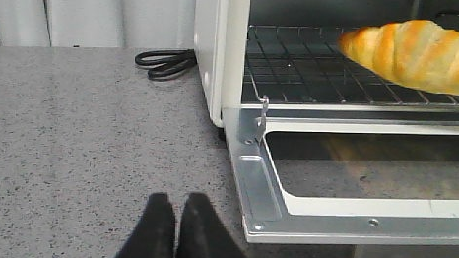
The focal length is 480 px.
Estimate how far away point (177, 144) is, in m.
0.47
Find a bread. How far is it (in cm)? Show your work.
Position in the image: (420, 55)
Endpoints: (413, 88), (421, 19)
Size in the image = sqrt((421 - 413)**2 + (88 - 19)**2) = 69 px
Actual size ~ 6.0 cm
Distance from the camera = focal length * actual size / size in the image = 480 * 6.0 / 69 = 41.7 cm
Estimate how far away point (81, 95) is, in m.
0.56
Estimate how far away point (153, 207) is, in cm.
10.3
